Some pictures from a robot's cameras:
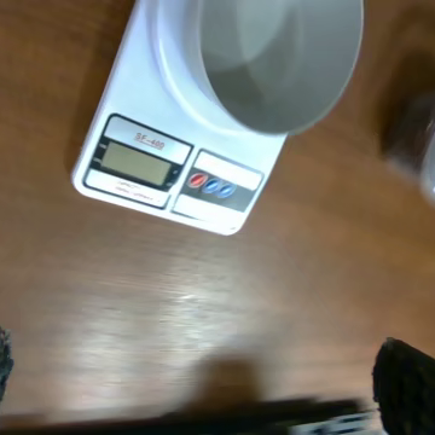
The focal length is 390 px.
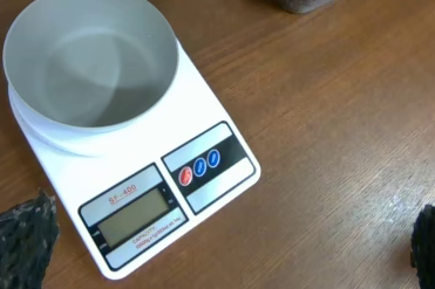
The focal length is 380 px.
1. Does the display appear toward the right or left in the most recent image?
left
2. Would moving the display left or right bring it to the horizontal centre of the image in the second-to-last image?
right
